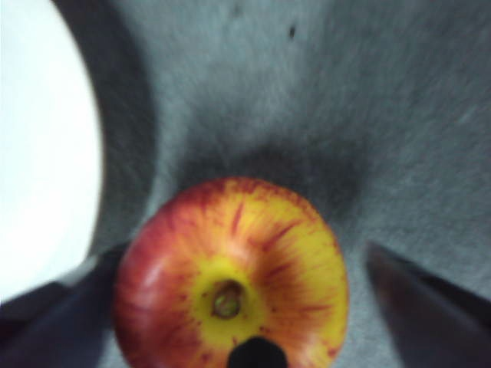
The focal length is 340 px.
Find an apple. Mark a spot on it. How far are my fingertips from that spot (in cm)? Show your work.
Where the fingertips would meet: pixel (251, 249), depth: about 13.4 cm
Apple: pixel (235, 262), depth: about 9.0 cm
Ahead = object depth - fingertip depth = 9.0 - 13.4 = -4.4 cm
Right of the fingertips: about -0.4 cm
Down from the fingertips: about -0.5 cm
Total distance = sqrt(ahead^2 + right^2 + down^2) = sqrt((-4.4)^2 + (-0.4)^2 + (-0.5)^2) = 4.4 cm
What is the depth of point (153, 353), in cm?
9.1
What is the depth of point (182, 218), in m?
0.094
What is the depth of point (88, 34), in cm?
14.9
